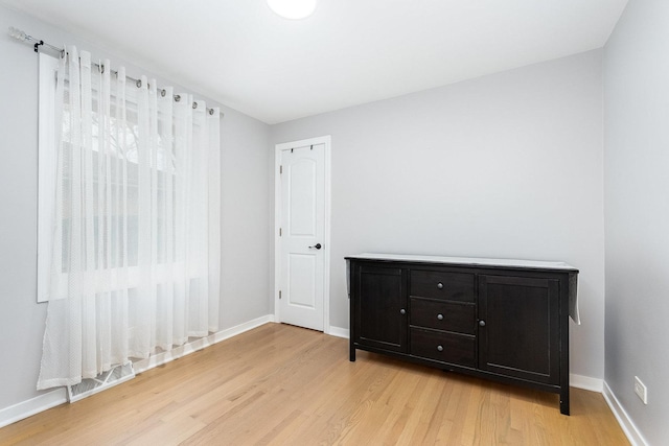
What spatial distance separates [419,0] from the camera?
1.74 m

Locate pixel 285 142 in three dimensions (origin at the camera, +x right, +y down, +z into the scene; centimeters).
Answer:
(-62, -102, 375)

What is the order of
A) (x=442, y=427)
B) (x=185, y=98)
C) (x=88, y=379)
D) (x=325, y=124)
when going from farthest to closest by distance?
(x=325, y=124) > (x=185, y=98) > (x=88, y=379) > (x=442, y=427)

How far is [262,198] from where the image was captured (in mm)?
3775

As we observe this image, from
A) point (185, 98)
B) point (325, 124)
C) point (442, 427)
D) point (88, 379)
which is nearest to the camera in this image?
point (442, 427)

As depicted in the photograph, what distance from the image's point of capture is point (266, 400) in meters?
2.07

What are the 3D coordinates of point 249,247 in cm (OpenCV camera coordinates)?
(-103, 29, 357)

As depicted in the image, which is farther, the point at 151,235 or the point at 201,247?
the point at 201,247

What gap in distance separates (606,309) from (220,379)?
9.70 ft

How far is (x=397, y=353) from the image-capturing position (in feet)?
8.20

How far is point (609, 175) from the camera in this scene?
207cm

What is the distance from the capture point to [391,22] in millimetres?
1932

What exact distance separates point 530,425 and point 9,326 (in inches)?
127

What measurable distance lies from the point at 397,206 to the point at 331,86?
134 centimetres

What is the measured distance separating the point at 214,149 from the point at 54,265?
1.63 meters

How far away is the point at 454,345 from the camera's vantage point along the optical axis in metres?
2.27

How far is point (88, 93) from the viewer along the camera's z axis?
2.05 metres

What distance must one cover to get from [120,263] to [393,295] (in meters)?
2.18

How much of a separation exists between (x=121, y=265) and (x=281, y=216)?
185cm

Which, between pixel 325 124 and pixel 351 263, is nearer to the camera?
pixel 351 263

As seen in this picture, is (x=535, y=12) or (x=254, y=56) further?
(x=254, y=56)

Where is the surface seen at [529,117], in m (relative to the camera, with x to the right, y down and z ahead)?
(1.61, -0.87, 2.43)

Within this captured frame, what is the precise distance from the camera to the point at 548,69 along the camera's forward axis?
237 cm
